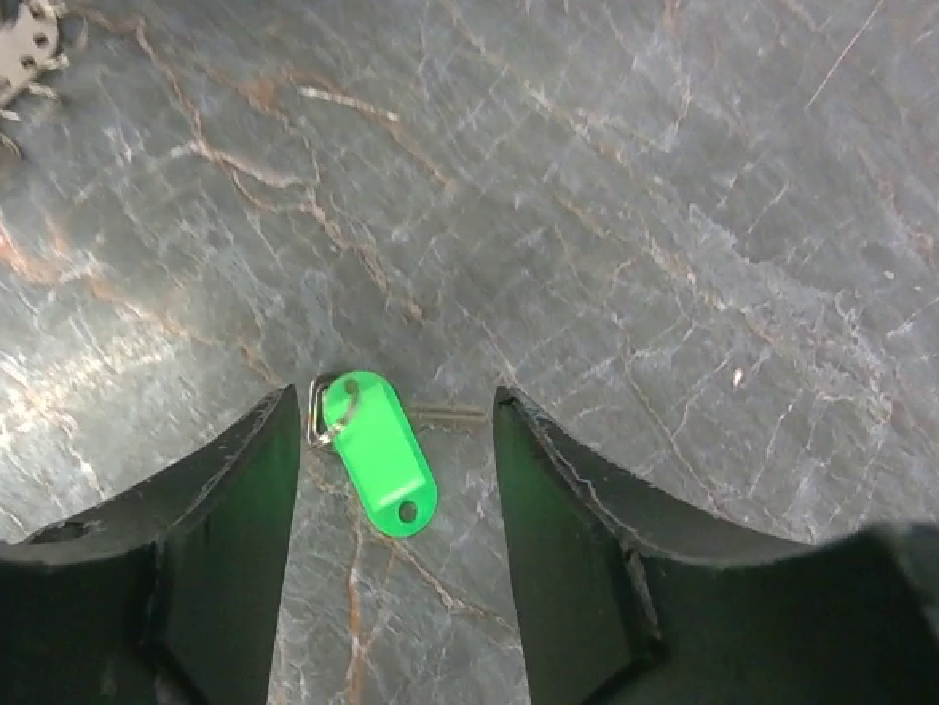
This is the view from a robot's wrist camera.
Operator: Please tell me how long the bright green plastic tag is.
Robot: The longest side of the bright green plastic tag is approximately 4.9 centimeters.
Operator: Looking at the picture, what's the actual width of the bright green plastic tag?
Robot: The bright green plastic tag has a width of 2.1 centimeters.
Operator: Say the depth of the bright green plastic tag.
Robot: The bright green plastic tag has a depth from the camera of 19.6 centimeters.
